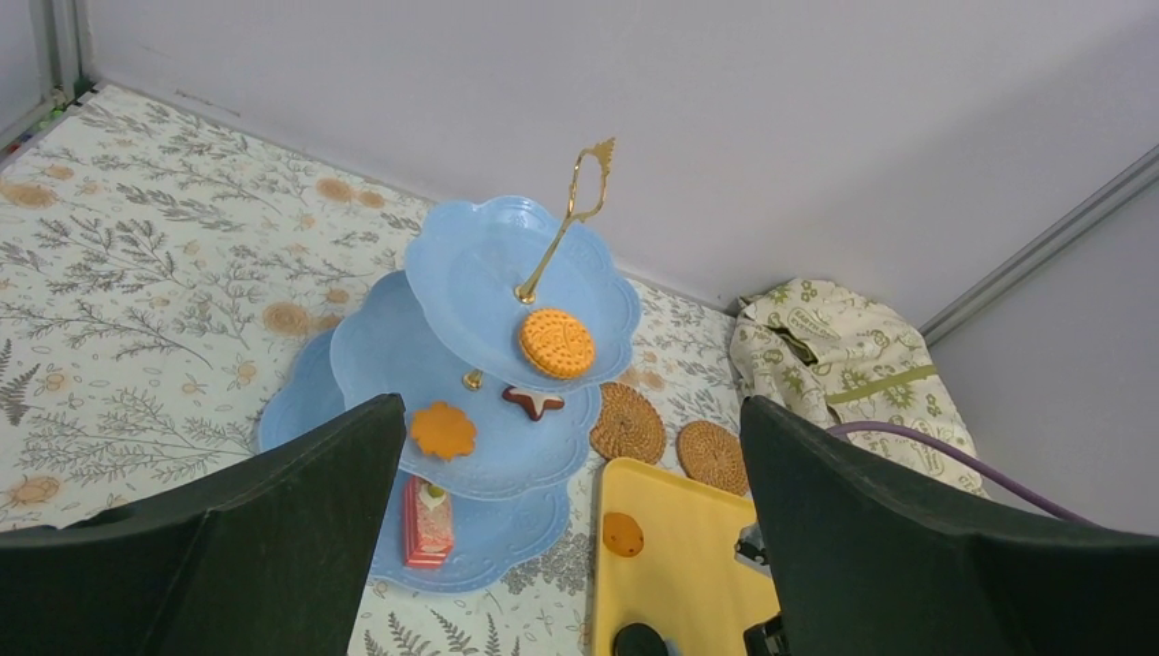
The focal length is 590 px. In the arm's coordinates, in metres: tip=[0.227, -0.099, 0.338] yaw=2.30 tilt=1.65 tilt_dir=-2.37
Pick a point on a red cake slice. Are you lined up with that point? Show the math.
Red cake slice: pixel (427, 522)
Spot straight below the gripper: below the picture
Error right in the picture ~ 0.024 m
Error up in the picture ~ 0.110 m
Picture right, in the arm's axes = (cos(yaw), sin(yaw)) = (cos(2.30), sin(2.30)) = (-0.666, 0.746)
Picture up, in the arm's axes = (-sin(yaw), cos(yaw)) = (-0.746, -0.666)
Move = error right * picture right + error up * picture up = 0.024 * (-0.666, 0.746) + 0.110 * (-0.746, -0.666) = (-0.098, -0.055) m
Goal = tip + move = (0.227, -0.099) + (-0.098, -0.055) = (0.129, -0.154) m
Length of the move = sqrt((-0.098)**2 + (-0.055)**2) = 0.112 m
Lined up (within 0.02 m)? 0.112 >= 0.02, so no
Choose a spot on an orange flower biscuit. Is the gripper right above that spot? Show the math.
Orange flower biscuit: pixel (443, 429)
Spot straight below the gripper: below the picture
Error right in the picture ~ 0.009 m
Error up in the picture ~ 0.137 m
Picture right, in the arm's axes = (cos(yaw), sin(yaw)) = (cos(2.30), sin(2.30)) = (-0.666, 0.746)
Picture up, in the arm's axes = (-sin(yaw), cos(yaw)) = (-0.746, -0.666)
Move = error right * picture right + error up * picture up = 0.009 * (-0.666, 0.746) + 0.137 * (-0.746, -0.666) = (-0.108, -0.085) m
Goal = tip + move = (0.227, -0.099) + (-0.108, -0.085) = (0.119, -0.184) m
Length of the move = sqrt((-0.108)**2 + (-0.085)**2) = 0.137 m
Lined up (within 0.02 m)? 0.137 >= 0.02, so no
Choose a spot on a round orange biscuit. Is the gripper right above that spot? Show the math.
Round orange biscuit: pixel (555, 342)
Spot straight below the gripper: below the picture
Error right in the picture ~ 0.046 m
Error up in the picture ~ 0.152 m
Picture right, in the arm's axes = (cos(yaw), sin(yaw)) = (cos(2.30), sin(2.30)) = (-0.666, 0.746)
Picture up, in the arm's axes = (-sin(yaw), cos(yaw)) = (-0.746, -0.666)
Move = error right * picture right + error up * picture up = 0.046 * (-0.666, 0.746) + 0.152 * (-0.746, -0.666) = (-0.144, -0.067) m
Goal = tip + move = (0.227, -0.099) + (-0.144, -0.067) = (0.083, -0.166) m
Length of the move = sqrt((-0.144)**2 + (-0.067)**2) = 0.159 m
Lined up (within 0.02 m)? 0.159 >= 0.02, so no
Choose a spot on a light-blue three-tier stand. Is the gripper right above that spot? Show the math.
Light-blue three-tier stand: pixel (397, 358)
Spot straight below the gripper: below the picture
Error right in the picture ~ -0.033 m
Error up in the picture ~ 0.190 m
Picture right, in the arm's axes = (cos(yaw), sin(yaw)) = (cos(2.30), sin(2.30)) = (-0.666, 0.746)
Picture up, in the arm's axes = (-sin(yaw), cos(yaw)) = (-0.746, -0.666)
Move = error right * picture right + error up * picture up = -0.033 * (-0.666, 0.746) + 0.190 * (-0.746, -0.666) = (-0.120, -0.151) m
Goal = tip + move = (0.227, -0.099) + (-0.120, -0.151) = (0.107, -0.250) m
Length of the move = sqrt((-0.120)**2 + (-0.151)**2) = 0.193 m
Lined up (within 0.02 m)? 0.193 >= 0.02, so no
